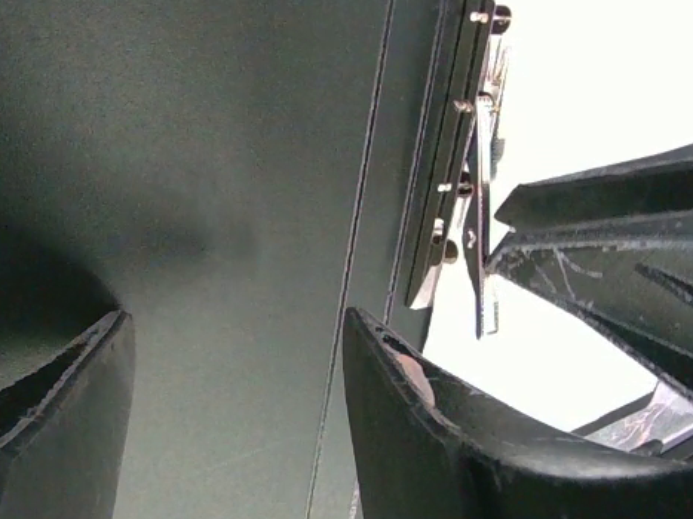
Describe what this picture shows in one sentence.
A close-up view past dark gripper fingers shows a dark grey, folder-like panel with a shiny metal fitting along its edge, against a bright white background.
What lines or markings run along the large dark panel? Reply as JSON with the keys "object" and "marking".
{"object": "large dark panel", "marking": "thin, roughly parallel seam lines near one edge"}
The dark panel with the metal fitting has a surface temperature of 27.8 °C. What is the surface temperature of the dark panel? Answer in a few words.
27.8 °C
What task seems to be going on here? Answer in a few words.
Possibly handling a folder or binder
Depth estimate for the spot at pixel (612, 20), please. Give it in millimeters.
232 millimeters
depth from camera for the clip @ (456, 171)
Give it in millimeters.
201 millimeters
